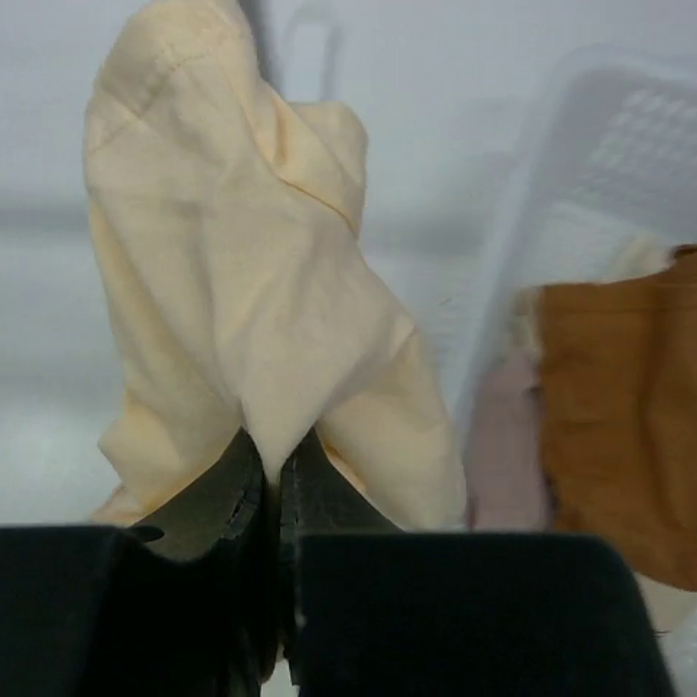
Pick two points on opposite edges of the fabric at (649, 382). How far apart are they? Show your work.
True span ≈ 16.7 cm
Opposite edges: (649, 276), (649, 577)
Span in the image = 577 - 276 = 301 px
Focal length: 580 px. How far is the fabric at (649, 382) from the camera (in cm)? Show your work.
Distance = focal length * true span / span in the image = 580 * 16.7 / 301 = 32.2 cm
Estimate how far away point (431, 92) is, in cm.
43.5
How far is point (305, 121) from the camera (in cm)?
14.9
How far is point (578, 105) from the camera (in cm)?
32.9
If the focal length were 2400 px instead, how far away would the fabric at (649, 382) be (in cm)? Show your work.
Distance = focal length * true span / span in the image = 2400 * 16.7 / 301 = 133.2 cm
